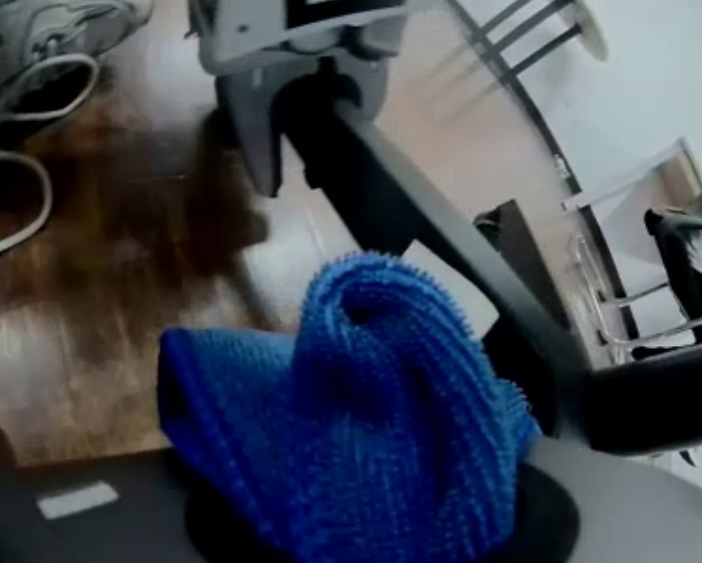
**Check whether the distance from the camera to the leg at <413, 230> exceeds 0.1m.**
Yep.

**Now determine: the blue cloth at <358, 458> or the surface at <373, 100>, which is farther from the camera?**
The surface at <373, 100>.

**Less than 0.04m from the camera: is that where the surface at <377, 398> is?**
Nope.

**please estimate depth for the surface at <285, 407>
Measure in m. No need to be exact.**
0.07m.

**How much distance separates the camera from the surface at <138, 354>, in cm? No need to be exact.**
16cm.

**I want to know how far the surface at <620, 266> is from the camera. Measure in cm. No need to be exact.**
169cm.

